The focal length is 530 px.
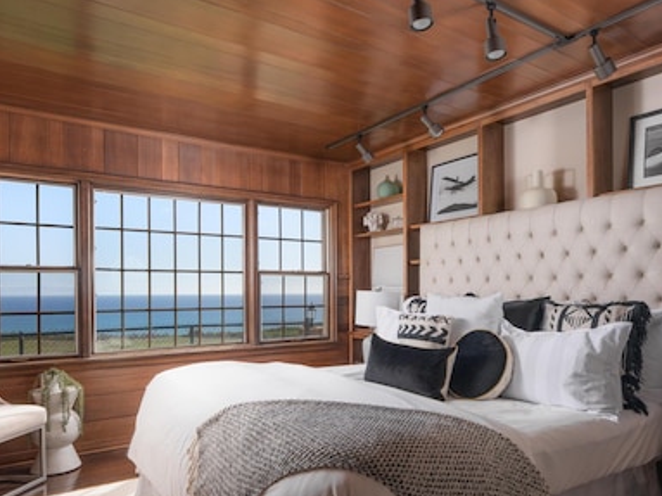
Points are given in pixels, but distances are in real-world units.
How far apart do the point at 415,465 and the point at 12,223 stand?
372 cm

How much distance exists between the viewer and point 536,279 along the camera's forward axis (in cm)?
333

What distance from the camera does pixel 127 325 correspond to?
4304mm

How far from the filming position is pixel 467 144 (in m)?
4.29

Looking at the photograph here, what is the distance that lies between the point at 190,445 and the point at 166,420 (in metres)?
0.42

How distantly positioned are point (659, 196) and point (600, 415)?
124 centimetres

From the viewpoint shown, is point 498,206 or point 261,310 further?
point 261,310

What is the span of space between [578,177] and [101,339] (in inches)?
146

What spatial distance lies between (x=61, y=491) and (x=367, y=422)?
2.46 m

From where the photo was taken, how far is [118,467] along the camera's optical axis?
3.63 m

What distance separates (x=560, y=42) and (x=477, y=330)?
1597 millimetres

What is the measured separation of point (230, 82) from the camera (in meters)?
3.49

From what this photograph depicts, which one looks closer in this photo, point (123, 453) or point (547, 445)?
point (547, 445)

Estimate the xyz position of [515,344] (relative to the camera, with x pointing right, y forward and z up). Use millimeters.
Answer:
(957, 2639, -503)

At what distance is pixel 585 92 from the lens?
3.31 m

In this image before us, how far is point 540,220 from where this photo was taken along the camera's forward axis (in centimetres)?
335

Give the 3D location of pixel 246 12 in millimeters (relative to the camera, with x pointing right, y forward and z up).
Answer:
(-399, 2666, 1114)

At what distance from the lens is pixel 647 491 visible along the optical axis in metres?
2.41

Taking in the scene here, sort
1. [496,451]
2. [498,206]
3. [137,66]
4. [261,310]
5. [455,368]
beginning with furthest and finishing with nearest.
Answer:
[261,310]
[498,206]
[137,66]
[455,368]
[496,451]

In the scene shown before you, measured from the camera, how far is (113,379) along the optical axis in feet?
13.5

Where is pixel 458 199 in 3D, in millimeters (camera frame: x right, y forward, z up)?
(1043, 4280, 382)

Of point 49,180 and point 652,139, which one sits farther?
point 49,180

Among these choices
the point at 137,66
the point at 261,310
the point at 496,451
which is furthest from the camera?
the point at 261,310
